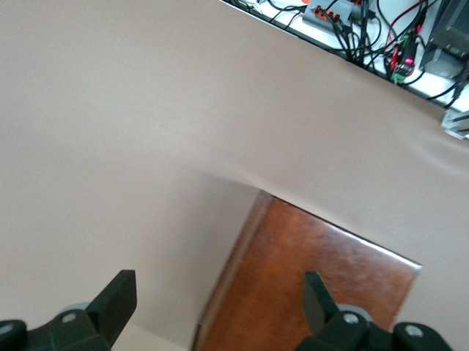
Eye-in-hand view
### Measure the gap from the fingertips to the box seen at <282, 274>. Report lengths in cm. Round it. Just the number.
29

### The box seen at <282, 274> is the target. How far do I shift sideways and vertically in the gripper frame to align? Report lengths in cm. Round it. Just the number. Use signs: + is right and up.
[8, -11]

